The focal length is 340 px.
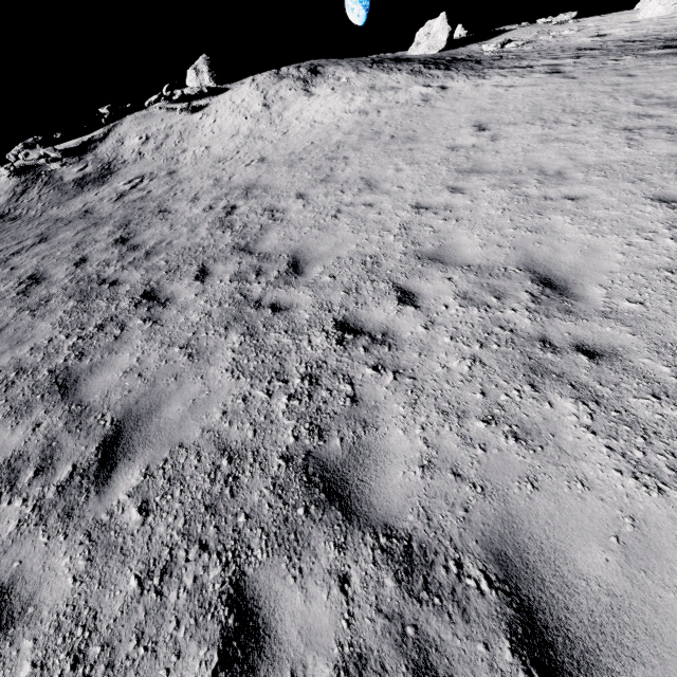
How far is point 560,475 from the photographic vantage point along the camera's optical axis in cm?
278

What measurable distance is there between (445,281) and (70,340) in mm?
6128

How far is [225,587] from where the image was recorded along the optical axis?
254cm

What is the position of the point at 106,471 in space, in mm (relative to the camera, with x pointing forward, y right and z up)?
(3480, -2387, -1365)

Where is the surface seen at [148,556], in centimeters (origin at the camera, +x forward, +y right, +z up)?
(278, -156, -179)

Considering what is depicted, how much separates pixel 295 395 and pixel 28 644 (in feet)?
9.06

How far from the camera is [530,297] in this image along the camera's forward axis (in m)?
4.52

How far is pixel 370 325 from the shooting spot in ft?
15.3

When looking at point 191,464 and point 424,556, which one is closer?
point 424,556

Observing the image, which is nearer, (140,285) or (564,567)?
(564,567)

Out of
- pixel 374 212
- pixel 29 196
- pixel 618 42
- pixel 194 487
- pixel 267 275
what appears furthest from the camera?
pixel 618 42

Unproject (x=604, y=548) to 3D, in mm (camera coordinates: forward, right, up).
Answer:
(2363, 1857, -1466)

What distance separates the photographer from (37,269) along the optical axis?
27.7ft

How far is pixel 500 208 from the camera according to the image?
6578 mm

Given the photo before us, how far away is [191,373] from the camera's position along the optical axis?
14.6 ft

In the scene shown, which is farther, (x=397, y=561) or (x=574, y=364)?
(x=574, y=364)

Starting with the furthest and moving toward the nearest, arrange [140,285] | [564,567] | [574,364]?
[140,285] → [574,364] → [564,567]

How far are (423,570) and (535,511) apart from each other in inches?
38.7

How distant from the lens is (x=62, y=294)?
23.0 feet

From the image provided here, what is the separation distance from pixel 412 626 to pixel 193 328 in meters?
4.62

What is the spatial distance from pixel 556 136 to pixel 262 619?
38.1ft

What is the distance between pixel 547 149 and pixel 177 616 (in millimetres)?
10958

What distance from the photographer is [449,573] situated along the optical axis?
2.40 m
